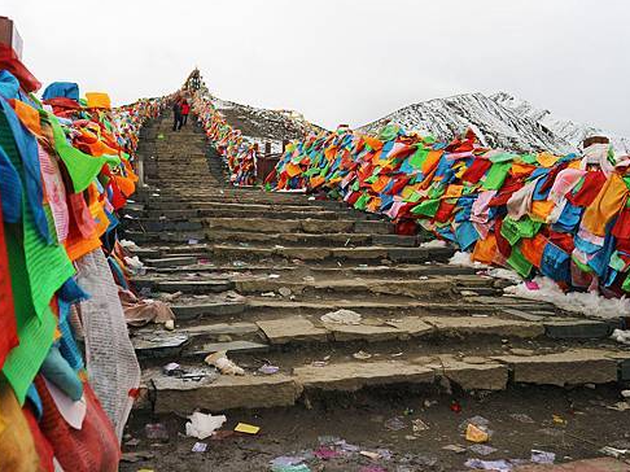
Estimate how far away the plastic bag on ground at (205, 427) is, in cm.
285.7
